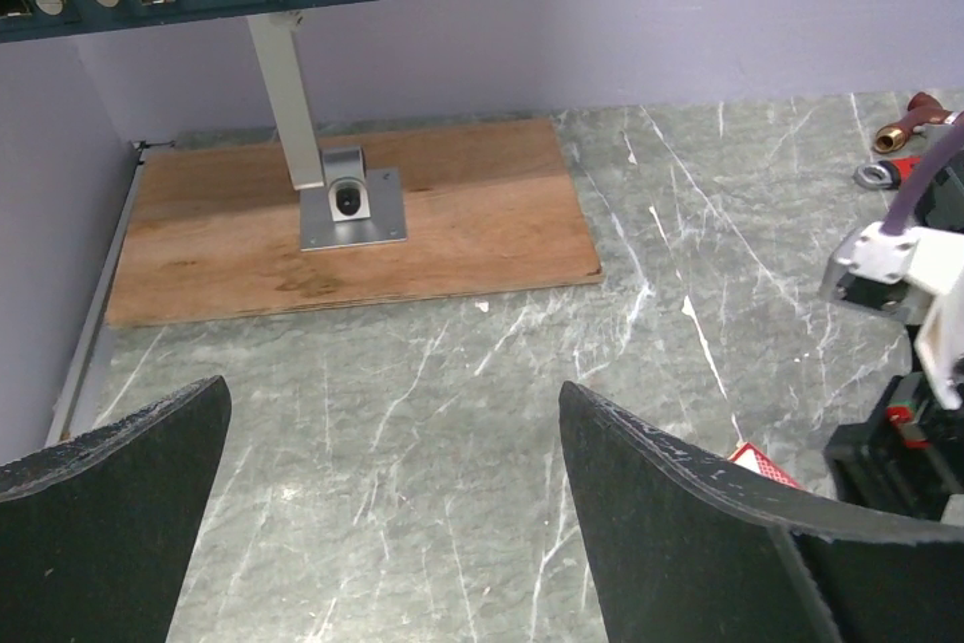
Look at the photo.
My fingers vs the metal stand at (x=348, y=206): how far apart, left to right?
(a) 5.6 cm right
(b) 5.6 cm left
b
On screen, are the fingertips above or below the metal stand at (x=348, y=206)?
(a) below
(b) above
a
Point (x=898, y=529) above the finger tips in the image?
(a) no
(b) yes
a
